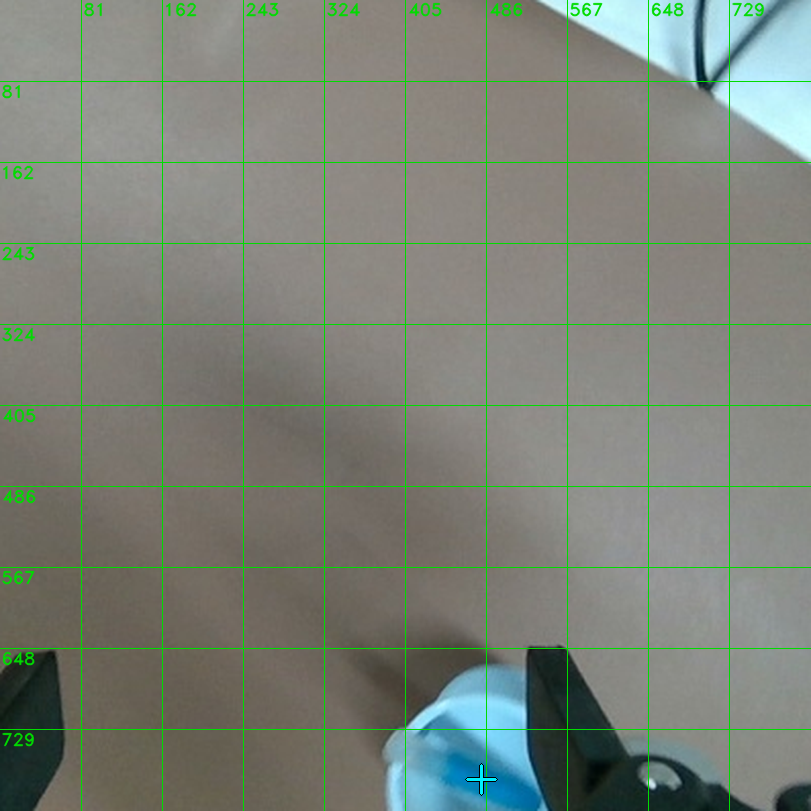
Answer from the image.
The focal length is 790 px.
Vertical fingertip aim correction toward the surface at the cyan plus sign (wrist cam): Down.
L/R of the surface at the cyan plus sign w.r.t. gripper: Right.
